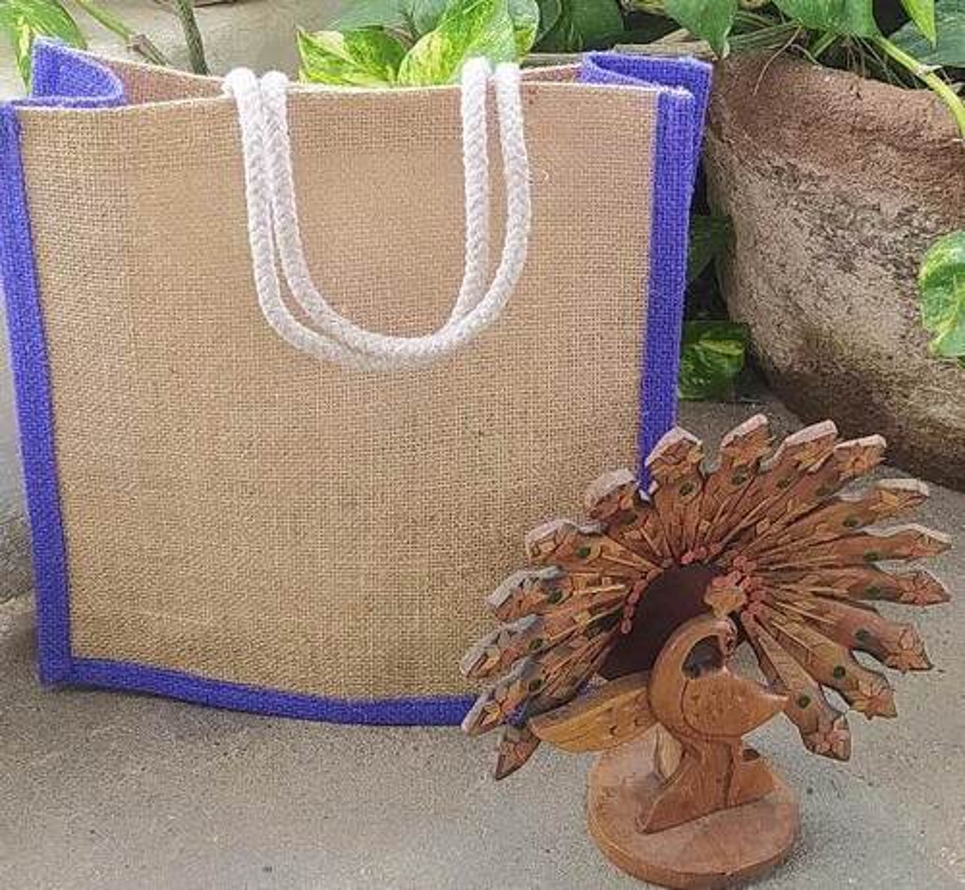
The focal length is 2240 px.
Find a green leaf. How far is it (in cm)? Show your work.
Position in the image: (350, 58)
Endpoints: (302, 56), (400, 58)
Size in the image = √((400 − 302)² + (58 − 56)²) = 98 px
Physical size ≈ 6.0 cm
Distance = focal length × physical size ÷ size in the image = 2240 × 6.0 ÷ 98 = 137.1 cm
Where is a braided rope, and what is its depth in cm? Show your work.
Position in the image: (292, 253)
Endpoints: (249, 230), (527, 219)
Size in the image = √((527 − 249)² + (230 − 219)²) = 278 px
Physical size ≈ 14.1 cm
Distance = focal length × physical size ÷ size in the image = 2240 × 14.1 ÷ 278 = 113.6 cm
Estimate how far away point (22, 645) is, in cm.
137.2
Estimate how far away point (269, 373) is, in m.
1.209
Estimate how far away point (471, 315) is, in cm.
114.2
